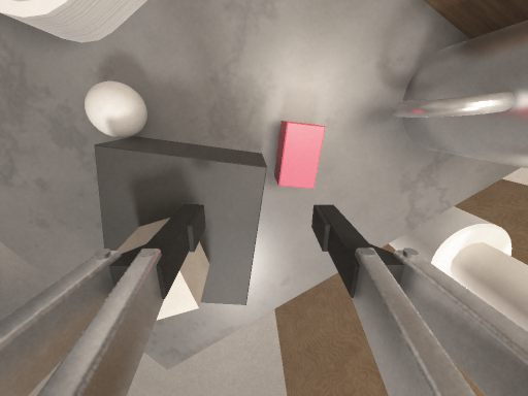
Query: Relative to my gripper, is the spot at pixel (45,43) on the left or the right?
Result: left
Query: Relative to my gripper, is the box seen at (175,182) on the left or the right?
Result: left
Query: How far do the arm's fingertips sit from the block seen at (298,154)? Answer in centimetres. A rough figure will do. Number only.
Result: 7
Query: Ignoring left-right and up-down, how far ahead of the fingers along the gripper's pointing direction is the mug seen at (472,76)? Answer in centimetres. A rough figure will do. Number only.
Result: 4
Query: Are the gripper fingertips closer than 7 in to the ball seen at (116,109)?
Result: Yes
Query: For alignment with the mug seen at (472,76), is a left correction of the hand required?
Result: No
